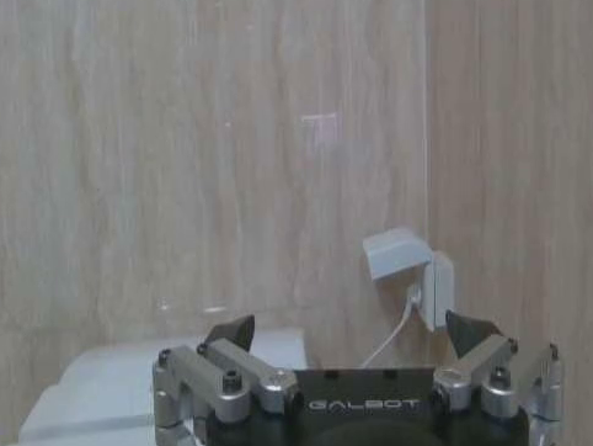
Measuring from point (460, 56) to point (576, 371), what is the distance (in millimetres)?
449

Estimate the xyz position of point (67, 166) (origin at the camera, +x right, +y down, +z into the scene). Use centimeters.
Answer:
(-44.6, -8.3, 82.3)

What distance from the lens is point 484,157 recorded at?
610mm

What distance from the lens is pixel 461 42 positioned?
0.678 metres

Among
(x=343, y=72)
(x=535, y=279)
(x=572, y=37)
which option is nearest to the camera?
(x=572, y=37)

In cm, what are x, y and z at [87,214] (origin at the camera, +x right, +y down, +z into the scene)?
(-40.7, -1.3, 82.8)

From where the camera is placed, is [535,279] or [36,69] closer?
[535,279]

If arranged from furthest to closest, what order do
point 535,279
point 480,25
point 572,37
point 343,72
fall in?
point 343,72, point 480,25, point 535,279, point 572,37

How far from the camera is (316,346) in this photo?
33.12 inches

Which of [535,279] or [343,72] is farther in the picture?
[343,72]

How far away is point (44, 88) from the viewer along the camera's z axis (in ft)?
2.680

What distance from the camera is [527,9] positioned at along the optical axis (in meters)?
0.476

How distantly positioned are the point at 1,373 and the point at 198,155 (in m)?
0.492

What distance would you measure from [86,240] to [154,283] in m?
0.144

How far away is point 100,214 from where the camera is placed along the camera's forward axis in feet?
2.718

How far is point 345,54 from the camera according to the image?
0.811 meters

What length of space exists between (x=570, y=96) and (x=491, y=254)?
0.236 m

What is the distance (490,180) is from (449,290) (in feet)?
0.568

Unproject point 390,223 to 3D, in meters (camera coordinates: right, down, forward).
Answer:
(0.199, 0.001, 0.824)

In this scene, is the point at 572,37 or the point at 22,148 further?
the point at 22,148

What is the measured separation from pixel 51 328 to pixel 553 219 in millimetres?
889

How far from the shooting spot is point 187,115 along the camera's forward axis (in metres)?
0.820

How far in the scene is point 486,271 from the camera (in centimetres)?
60.9
